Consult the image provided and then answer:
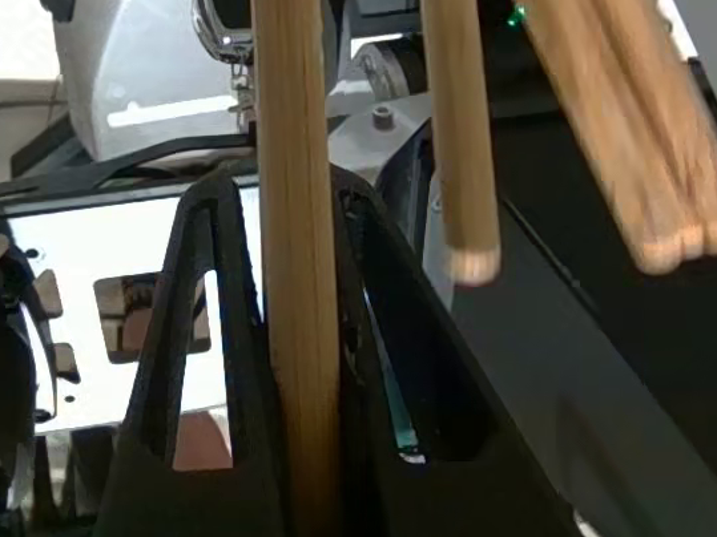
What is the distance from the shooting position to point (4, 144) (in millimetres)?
1187

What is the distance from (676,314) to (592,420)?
0.050 metres

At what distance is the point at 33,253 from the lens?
37.9cm

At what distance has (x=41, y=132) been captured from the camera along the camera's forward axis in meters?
1.181

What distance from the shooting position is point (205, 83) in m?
0.773

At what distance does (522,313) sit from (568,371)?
3.5cm

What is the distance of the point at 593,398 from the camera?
1.118ft

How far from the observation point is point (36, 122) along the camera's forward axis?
3.810 ft

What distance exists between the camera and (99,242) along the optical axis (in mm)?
383

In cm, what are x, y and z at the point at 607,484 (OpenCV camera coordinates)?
(9.1, 8.0, 34.7)

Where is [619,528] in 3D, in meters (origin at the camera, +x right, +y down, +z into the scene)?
(0.094, 0.096, 0.346)

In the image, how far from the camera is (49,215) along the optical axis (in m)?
0.368
